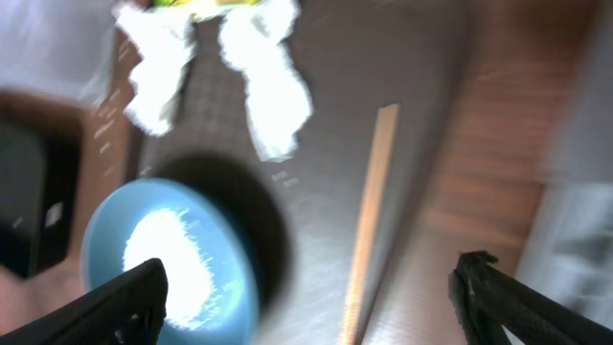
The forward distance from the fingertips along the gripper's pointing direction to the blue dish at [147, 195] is 20 cm.
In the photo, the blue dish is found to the left of the gripper.
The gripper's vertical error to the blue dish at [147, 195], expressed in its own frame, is 8 cm down.
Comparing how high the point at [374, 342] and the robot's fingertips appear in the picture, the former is lower.
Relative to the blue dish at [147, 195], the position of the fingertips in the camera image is lower.
